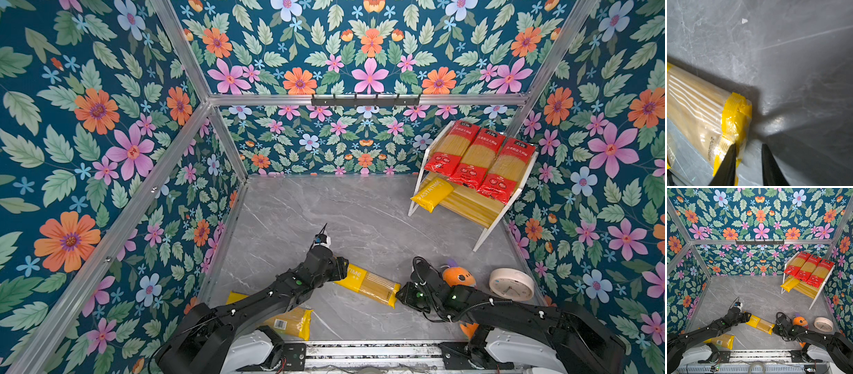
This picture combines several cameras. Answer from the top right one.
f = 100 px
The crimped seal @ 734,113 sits 4 cm from the gripper's fingertips.
